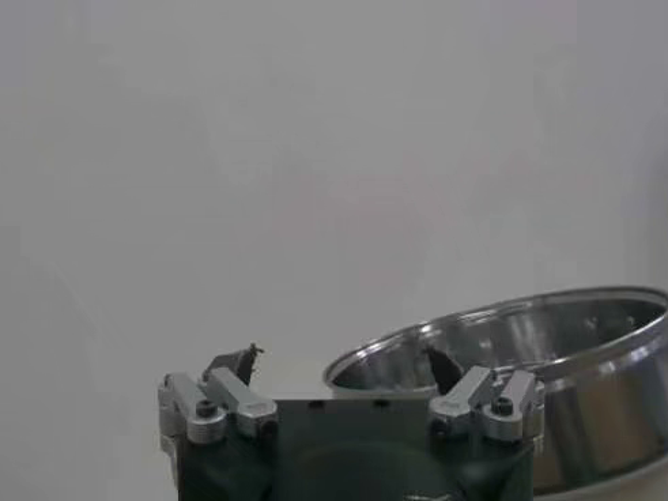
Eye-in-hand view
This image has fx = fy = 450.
How far is the surface at (148, 158) from me, looking through this camera? Measure in centimetres. Digits only.
63.5

What's the camera's distance to the surface at (309, 155)? Measure in centimetres. Digits only.
69.5

Could you estimate how much farther the surface at (494, 271) is from the camera than the surface at (15, 154)? Measure in centimetres. Digits only.
17.9

how far away is the surface at (614, 403) from the camera in this shot
Measure in centimetres. Digits only.
27.0

Could you estimate how far the surface at (214, 140) is from the camera? Measure in centimetres. Digits only.
65.8

The surface at (614, 403) and the surface at (214, 140): distance? Measure in centimetres. Digits only.
57.7

Distance of the surface at (72, 225) from camera < 30 centimeters?
no

